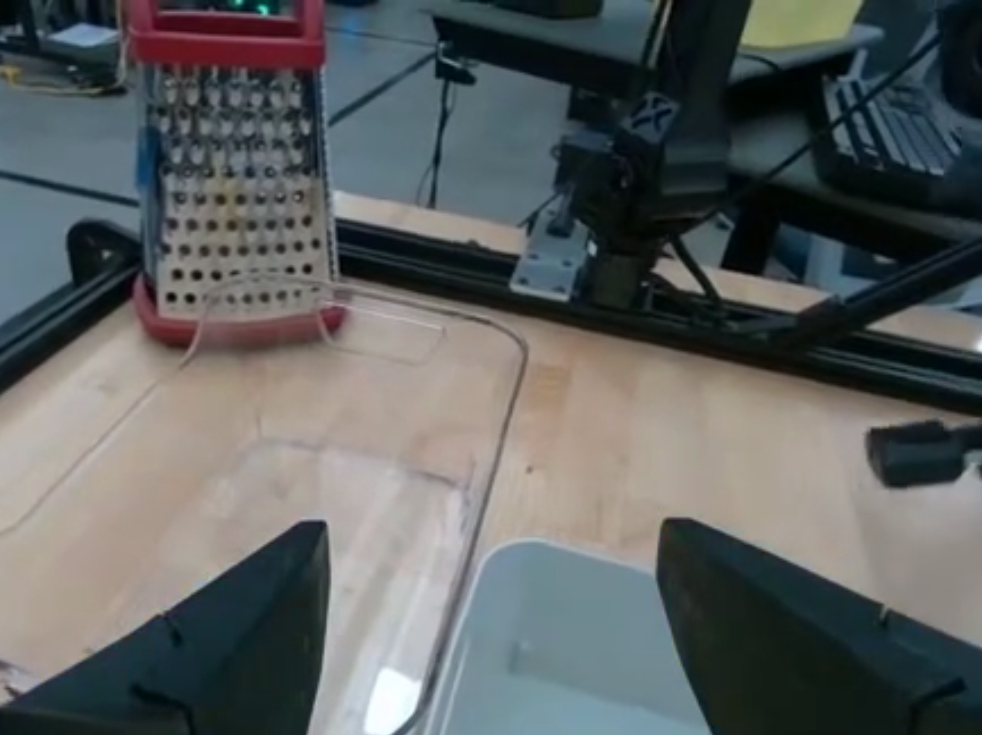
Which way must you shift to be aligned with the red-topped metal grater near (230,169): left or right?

The answer is left.

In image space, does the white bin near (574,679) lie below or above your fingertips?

In the image, the white bin near (574,679) is below the fingertips.

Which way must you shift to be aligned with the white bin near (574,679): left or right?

The answer is right.

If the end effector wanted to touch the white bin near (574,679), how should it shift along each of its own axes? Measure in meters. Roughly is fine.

Go 0.06 m right, 0.17 m down and 0.17 m forward.

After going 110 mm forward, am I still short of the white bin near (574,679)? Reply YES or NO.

YES

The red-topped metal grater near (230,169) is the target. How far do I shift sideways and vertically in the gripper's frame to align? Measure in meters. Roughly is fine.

Shift 0.13 m left and 0.04 m up.

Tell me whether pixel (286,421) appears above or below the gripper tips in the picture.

In the picture, pixel (286,421) is above the gripper tips.

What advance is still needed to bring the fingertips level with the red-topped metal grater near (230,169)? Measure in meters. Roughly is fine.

Estimated 0.39 m.

